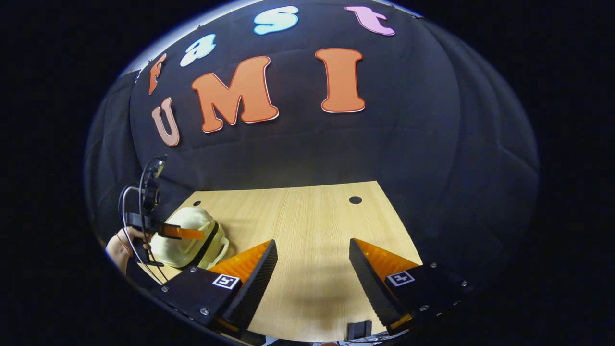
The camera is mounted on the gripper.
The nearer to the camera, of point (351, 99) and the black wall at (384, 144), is point (351, 99).
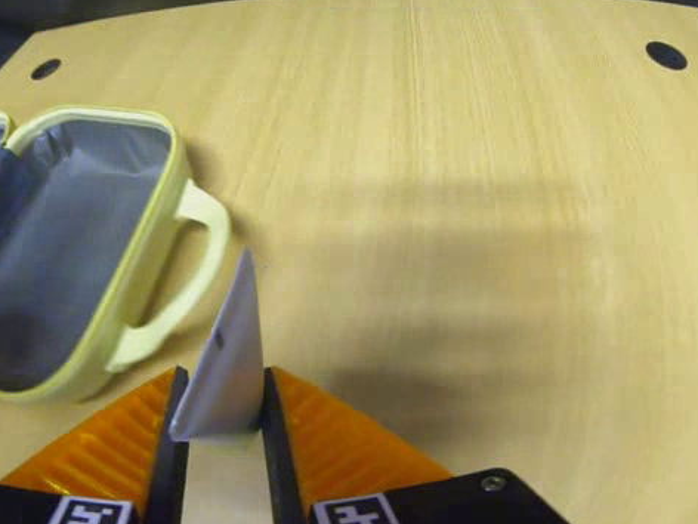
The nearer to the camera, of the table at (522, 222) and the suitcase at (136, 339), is the suitcase.
